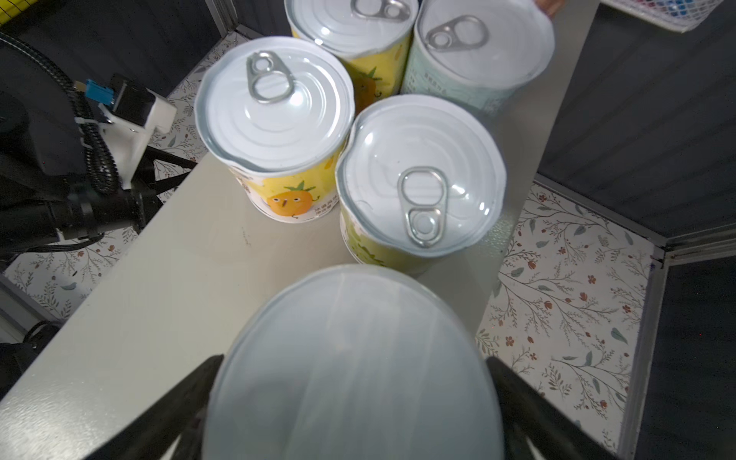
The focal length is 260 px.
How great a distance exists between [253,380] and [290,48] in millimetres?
141

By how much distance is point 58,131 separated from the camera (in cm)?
52.0

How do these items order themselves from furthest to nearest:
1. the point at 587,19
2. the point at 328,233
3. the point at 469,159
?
the point at 587,19, the point at 328,233, the point at 469,159

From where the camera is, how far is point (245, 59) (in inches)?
5.18

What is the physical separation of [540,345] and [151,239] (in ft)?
1.972

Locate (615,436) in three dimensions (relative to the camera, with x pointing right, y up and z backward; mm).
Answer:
(439, -335, -435)

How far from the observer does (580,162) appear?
20.93 inches

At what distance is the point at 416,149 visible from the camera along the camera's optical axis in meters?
0.120

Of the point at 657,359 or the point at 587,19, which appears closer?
the point at 587,19

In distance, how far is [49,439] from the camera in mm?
134

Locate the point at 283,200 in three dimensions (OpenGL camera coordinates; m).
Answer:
(-0.039, 0.012, -0.139)

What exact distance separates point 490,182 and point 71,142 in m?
0.804

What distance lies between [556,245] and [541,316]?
0.145m

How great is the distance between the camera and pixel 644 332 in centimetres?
48.6

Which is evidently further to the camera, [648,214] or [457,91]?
[648,214]

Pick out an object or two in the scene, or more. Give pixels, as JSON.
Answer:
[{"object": "can", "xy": [350, 358]}]

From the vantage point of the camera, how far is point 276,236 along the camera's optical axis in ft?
0.550

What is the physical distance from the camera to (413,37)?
0.489 ft
